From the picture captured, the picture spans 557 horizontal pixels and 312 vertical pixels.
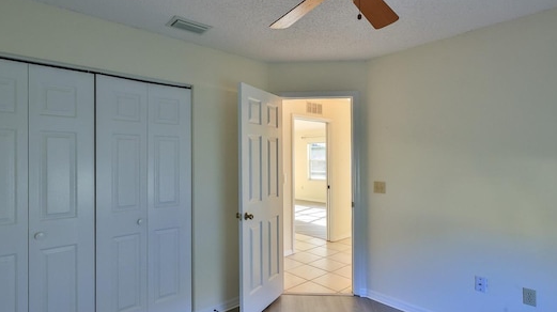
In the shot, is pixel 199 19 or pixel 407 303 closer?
pixel 199 19

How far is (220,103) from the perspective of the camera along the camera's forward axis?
113 inches

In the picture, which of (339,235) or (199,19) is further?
(339,235)

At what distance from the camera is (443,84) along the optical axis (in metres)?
2.74

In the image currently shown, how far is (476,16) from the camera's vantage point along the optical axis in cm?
229

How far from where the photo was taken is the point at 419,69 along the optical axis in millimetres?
2884

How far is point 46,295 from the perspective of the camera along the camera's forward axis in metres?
1.94

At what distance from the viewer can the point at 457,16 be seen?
2.28 m

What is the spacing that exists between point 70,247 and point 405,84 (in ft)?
9.83

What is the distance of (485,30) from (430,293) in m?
2.17

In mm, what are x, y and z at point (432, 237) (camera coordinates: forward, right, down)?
(2786, 1316, 705)

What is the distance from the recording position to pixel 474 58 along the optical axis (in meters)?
2.56

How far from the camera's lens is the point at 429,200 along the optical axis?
282 centimetres

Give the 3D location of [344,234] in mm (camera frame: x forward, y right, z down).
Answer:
(5461, 1122, 1347)

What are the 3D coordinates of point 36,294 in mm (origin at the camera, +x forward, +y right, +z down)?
(1903, -1525, 874)

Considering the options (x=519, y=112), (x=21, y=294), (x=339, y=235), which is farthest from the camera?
(x=339, y=235)

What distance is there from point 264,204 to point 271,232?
0.31m

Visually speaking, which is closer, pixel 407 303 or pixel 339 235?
pixel 407 303

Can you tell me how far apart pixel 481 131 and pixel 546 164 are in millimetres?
453

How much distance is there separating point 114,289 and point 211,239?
836 mm

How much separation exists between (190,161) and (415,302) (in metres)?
2.35

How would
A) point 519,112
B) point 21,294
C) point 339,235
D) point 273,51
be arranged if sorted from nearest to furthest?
1. point 21,294
2. point 519,112
3. point 273,51
4. point 339,235

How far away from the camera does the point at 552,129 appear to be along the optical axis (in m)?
2.22
